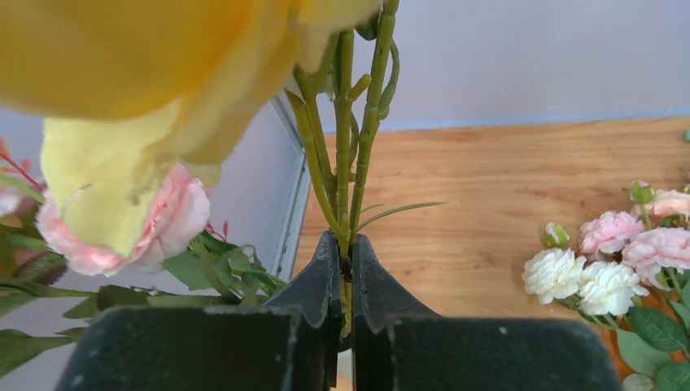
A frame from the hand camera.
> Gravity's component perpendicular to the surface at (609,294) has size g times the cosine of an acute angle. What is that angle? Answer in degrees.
about 23 deg
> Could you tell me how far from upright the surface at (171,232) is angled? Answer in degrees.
about 11 deg
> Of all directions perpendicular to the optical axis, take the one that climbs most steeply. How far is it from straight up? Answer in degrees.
about 56 deg
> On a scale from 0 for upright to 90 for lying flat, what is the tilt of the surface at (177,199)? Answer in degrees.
about 17 deg
